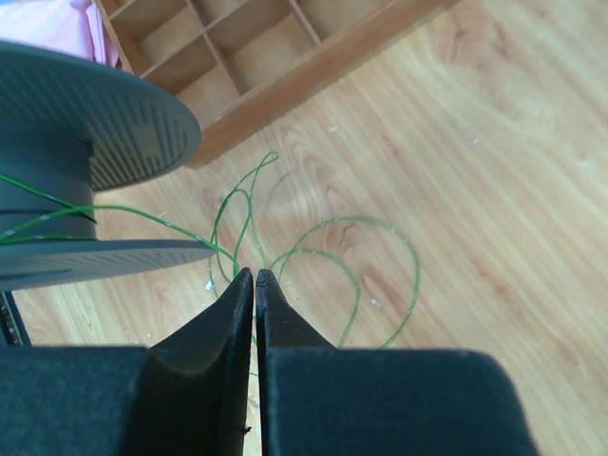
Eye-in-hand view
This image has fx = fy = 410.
> Work out how far the spot at column 16, row 318 is from the camera's viewpoint. Answer in millimeters. Answer in JSON.
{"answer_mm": 458}
> Work out how far the spot at column 528, row 274 is from the camera's viewpoint. Answer in millimeters. Answer in JSON.
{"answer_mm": 340}
> Work out how far the spot at column 571, row 360 is from the camera's viewpoint. Answer in millimeters. Answer in JSON.
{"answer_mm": 326}
> Work out how far the spot at column 265, row 106 is from the camera's viewpoint. Answer in millimeters. Answer in JSON.
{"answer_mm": 387}
> Work out how far the spot at column 482, row 213 is from the camera's viewpoint. Answer in millimeters. Answer in JSON.
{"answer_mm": 353}
